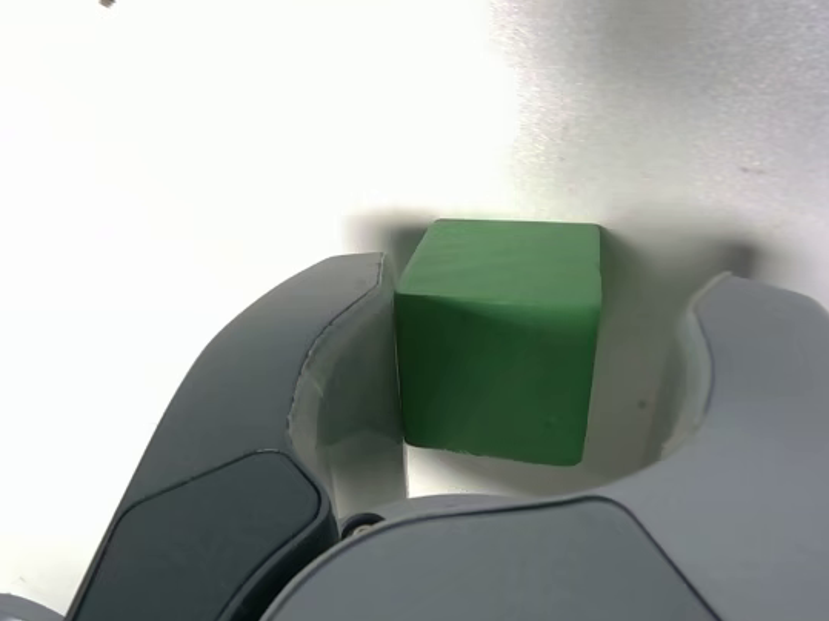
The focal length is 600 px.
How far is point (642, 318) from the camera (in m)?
0.149
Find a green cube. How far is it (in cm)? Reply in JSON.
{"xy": [499, 298], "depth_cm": 11.4}
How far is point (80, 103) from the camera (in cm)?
16.3
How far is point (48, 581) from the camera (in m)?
0.319
